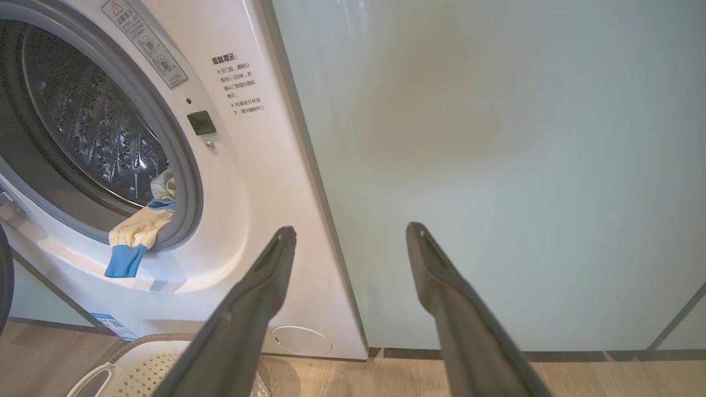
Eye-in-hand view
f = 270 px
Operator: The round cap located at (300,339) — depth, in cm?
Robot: 48
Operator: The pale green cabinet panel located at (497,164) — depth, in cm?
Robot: 24
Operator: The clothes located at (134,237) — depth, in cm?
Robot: 39
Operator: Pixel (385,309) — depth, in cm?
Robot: 39
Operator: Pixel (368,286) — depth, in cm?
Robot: 36
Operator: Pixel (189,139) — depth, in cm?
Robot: 28
